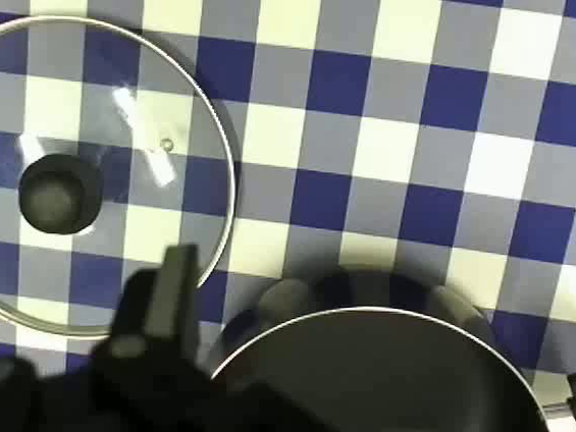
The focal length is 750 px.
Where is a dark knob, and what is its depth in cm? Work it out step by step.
Location: (61, 189)
Endpoints: (18, 194), (101, 194)
Apparent size = 101 − 18 = 83 px
Actual size ≈ 5.5 cm
Depth = focal length × actual size / apparent size = 750 × 5.5 / 83 = 49.7 cm
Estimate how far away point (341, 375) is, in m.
0.555
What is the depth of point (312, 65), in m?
0.522
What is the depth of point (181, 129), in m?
0.541
